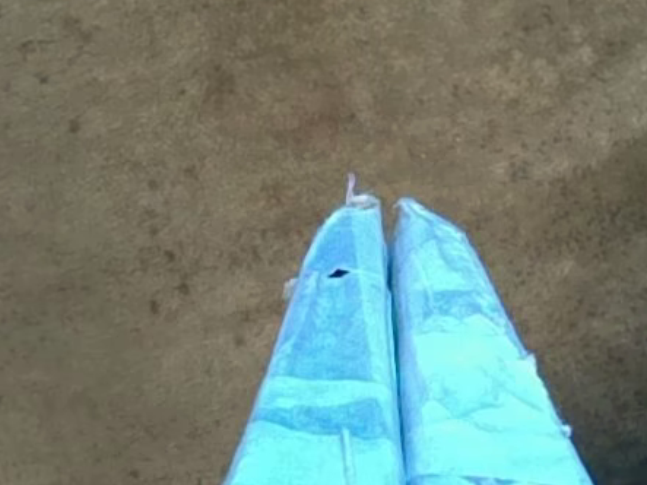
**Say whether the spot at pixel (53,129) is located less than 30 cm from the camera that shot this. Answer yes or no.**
No.

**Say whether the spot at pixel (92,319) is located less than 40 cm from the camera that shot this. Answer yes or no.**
No.

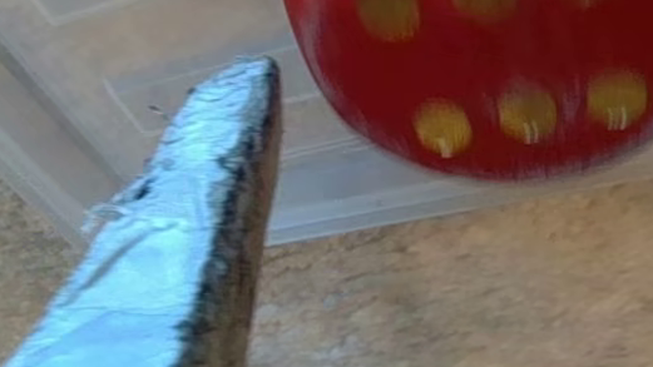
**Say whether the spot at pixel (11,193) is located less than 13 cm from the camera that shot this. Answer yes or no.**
No.

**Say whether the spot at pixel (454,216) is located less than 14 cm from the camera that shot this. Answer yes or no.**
No.

